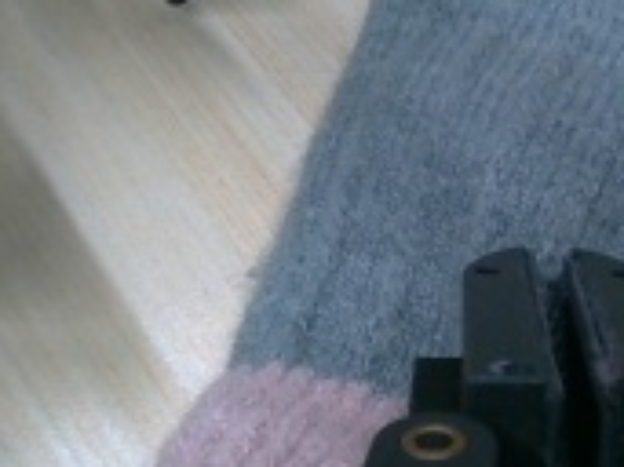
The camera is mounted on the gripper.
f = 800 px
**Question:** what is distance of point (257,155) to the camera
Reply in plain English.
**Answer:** The camera is 0.140 m from point (257,155).

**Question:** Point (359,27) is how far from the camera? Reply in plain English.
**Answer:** Close to 0.148 m.

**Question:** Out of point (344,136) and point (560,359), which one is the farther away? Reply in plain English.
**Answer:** My answer is point (344,136).

